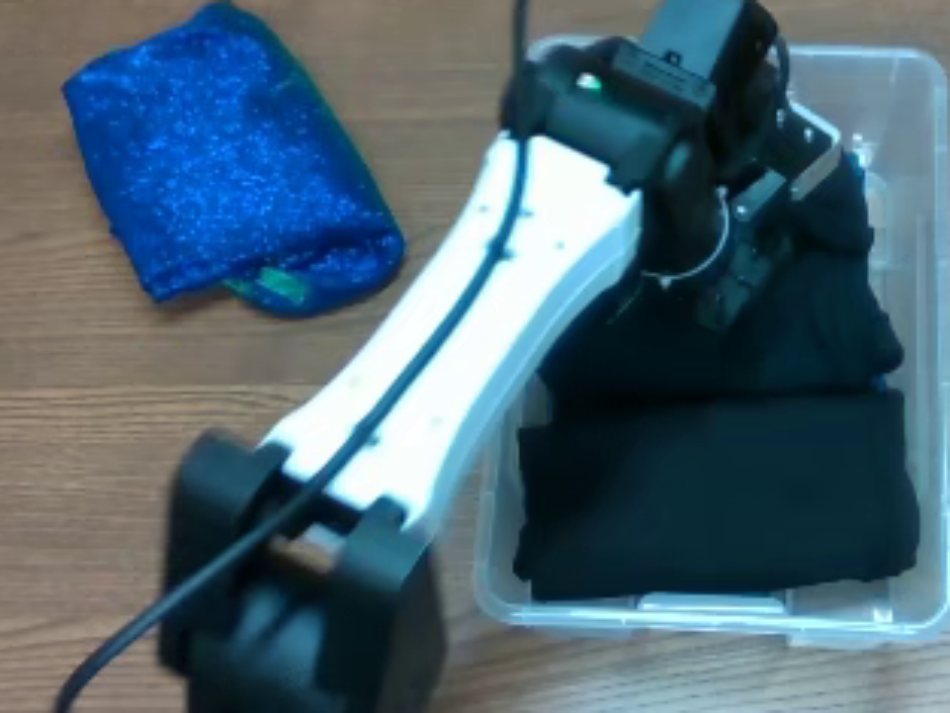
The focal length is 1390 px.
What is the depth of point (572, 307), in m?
0.563
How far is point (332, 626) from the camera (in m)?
0.470
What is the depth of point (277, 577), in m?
0.517
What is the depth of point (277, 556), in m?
0.529
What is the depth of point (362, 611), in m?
0.461
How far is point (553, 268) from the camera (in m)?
0.531
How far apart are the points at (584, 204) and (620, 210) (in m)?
0.015
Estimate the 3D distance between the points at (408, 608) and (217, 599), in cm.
7.4
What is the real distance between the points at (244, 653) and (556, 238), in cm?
19.3
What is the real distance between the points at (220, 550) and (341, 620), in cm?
4.9
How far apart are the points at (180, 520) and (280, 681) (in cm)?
7.1
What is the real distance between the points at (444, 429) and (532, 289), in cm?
6.8
